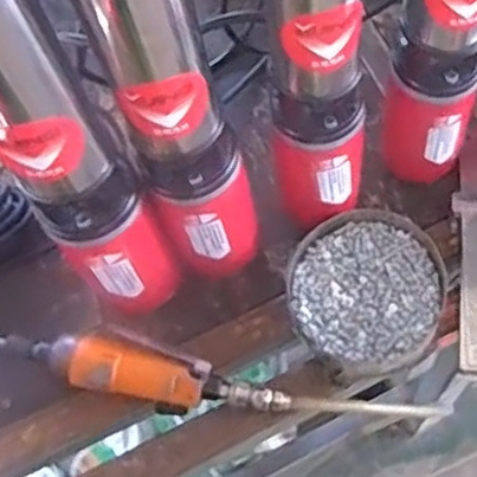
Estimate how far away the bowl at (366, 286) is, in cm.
69.3
